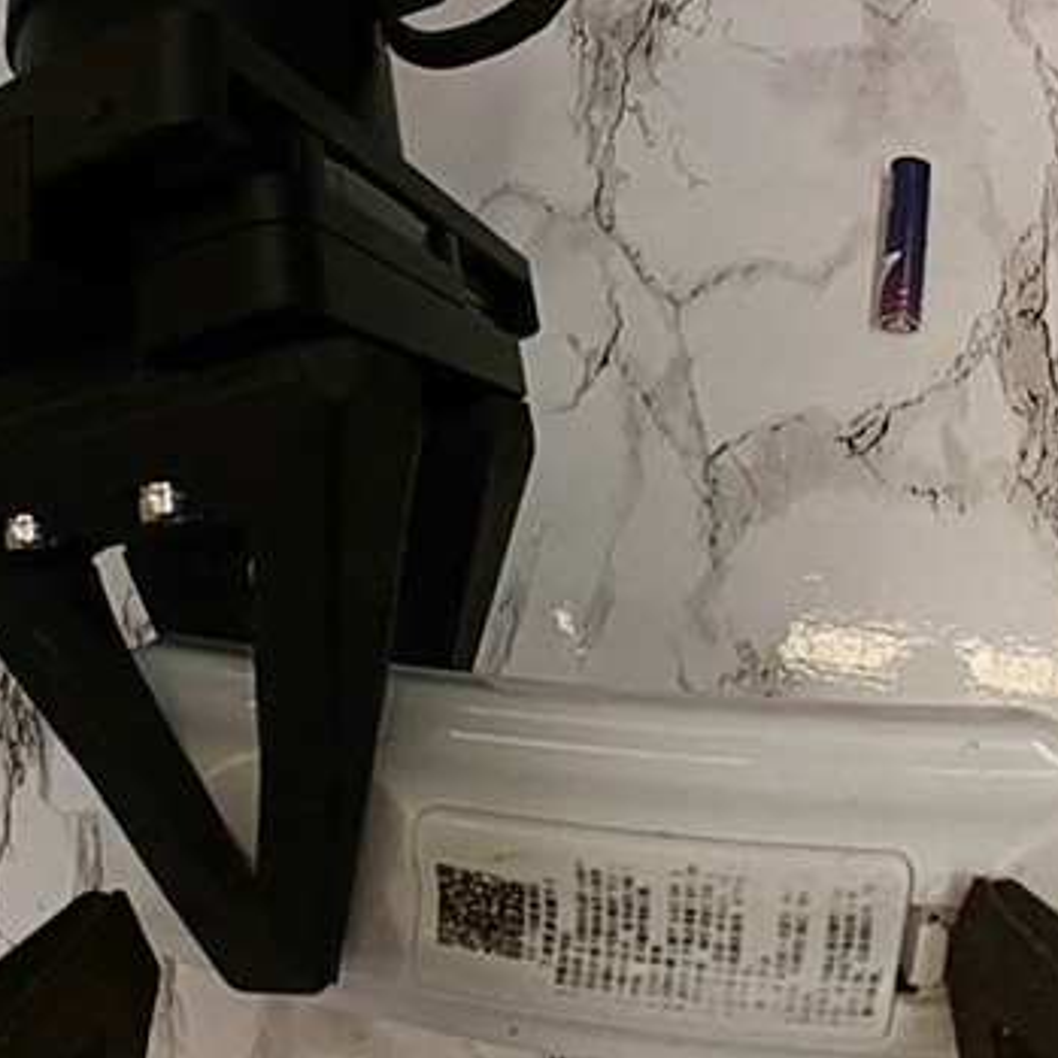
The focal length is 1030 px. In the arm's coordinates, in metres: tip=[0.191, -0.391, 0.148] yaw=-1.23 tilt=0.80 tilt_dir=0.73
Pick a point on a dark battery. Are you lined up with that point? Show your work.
Dark battery: at (904, 241)
Going straight down, the gripper lands at: (592, 936)
Offset right in the picture ~ 0.043 m
Offset up in the picture ~ 0.131 m
Picture right, in the arm's axes = (cos(yaw), sin(yaw)) = (cos(-1.23), sin(-1.23)) = (0.334, -0.942)
Picture up, in the arm's axes = (-sin(yaw), cos(yaw)) = (0.942, 0.334)
Move = offset right * picture right + offset up * picture up = 0.043 * (0.334, -0.942) + 0.131 * (0.942, 0.334) = (0.138, 0.003) m
New position = tip + move = (0.191, -0.391) + (0.138, 0.003) = (0.329, -0.388) m
Distance to move = sqrt(0.138**2 + 0.003**2) = 0.138 m
Lined up (within 0.02 m)? 0.138 >= 0.02, so no
